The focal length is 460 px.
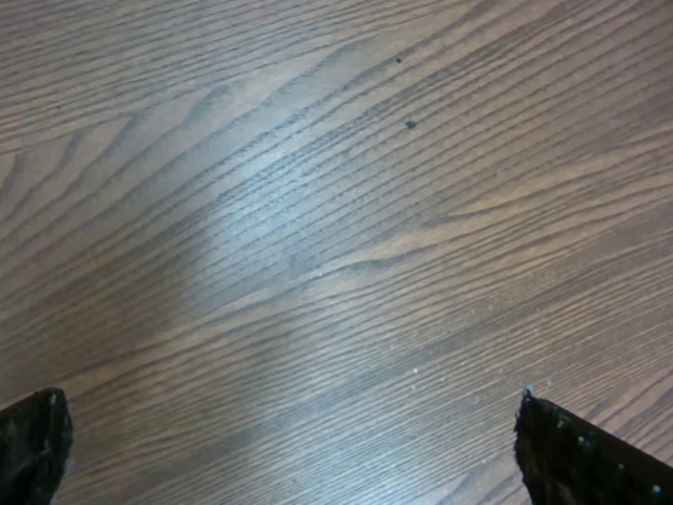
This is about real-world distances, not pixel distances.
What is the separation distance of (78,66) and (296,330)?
19.3cm

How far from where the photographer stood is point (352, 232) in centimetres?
28.5

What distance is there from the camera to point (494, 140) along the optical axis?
12.14 inches

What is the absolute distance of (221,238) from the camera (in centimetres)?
26.4

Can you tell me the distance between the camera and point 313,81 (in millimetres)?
276

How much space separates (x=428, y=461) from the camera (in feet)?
0.991

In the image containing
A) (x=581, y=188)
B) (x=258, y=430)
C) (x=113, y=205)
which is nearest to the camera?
(x=113, y=205)

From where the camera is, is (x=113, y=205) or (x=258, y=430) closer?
(x=113, y=205)

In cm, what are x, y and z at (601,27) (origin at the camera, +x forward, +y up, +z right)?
(32.8, 15.3, 18.0)

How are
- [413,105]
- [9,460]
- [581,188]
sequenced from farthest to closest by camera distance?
[581,188], [413,105], [9,460]

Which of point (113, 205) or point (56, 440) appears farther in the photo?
point (113, 205)

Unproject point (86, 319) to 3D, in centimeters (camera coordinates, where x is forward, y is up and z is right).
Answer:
(24.6, -3.7, -13.9)

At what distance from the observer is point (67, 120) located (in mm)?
241

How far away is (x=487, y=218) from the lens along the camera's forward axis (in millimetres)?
308

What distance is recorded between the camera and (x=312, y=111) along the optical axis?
27.6 centimetres

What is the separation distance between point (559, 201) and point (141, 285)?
0.274m

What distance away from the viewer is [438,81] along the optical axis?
297mm

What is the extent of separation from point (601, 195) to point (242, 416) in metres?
0.280

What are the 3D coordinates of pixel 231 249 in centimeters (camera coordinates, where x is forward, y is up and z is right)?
(26.6, 0.2, -6.2)

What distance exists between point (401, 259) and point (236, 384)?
4.96 inches

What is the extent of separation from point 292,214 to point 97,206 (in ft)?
0.359

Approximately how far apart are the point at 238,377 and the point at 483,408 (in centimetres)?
16.2

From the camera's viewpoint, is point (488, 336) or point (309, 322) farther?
point (488, 336)
